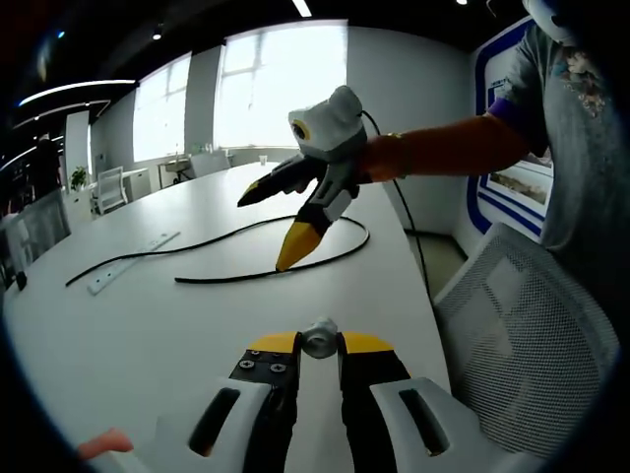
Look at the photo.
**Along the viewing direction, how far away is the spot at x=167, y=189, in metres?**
roughly 0.932 m

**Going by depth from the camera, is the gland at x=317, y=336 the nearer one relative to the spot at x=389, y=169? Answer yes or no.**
yes

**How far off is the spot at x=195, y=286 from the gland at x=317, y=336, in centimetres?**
roughly 27.3 cm

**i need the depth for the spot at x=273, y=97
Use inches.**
roughly 83.6 in

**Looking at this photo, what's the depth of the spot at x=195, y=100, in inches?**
roughly 88.7 in

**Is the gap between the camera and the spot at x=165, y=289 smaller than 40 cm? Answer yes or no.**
yes

